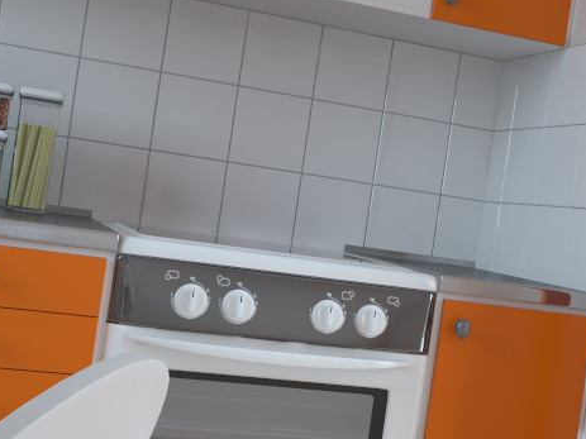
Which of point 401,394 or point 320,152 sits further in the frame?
point 320,152

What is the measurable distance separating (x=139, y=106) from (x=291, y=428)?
0.94 metres

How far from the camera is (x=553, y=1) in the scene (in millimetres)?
2546

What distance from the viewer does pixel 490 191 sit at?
9.43 feet

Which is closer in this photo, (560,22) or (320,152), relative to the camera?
(560,22)

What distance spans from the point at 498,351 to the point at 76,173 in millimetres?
1078

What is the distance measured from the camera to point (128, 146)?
8.82 feet

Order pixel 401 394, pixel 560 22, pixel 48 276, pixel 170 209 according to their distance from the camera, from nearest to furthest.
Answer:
pixel 48 276, pixel 401 394, pixel 560 22, pixel 170 209

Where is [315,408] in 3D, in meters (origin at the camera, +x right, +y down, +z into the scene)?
(0.04, 0.36, 2.13)

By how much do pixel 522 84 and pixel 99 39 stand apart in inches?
40.5

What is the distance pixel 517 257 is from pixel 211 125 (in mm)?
801

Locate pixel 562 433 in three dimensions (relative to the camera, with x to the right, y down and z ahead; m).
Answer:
(0.55, 0.44, 2.25)

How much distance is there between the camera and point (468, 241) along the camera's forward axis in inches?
114

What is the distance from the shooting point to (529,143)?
106 inches

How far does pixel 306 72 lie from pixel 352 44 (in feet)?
0.45

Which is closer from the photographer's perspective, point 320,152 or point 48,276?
point 48,276

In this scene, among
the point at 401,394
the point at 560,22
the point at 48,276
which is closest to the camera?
the point at 48,276

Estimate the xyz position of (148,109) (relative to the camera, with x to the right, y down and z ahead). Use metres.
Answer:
(-0.34, -0.26, 2.69)

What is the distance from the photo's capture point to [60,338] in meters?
2.01

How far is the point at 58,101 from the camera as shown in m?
2.43

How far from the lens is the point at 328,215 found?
2811mm

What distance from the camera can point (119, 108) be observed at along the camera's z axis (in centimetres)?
268

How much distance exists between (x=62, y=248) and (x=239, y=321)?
1.11 feet
